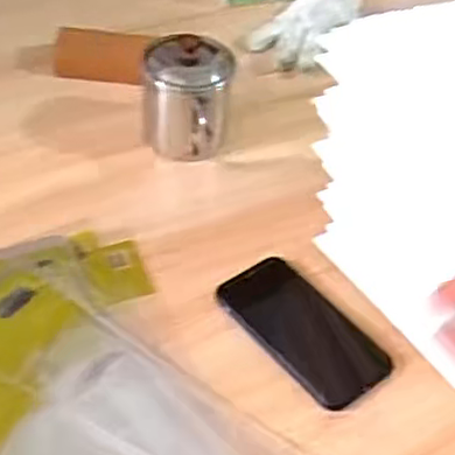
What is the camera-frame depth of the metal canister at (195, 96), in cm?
74.7
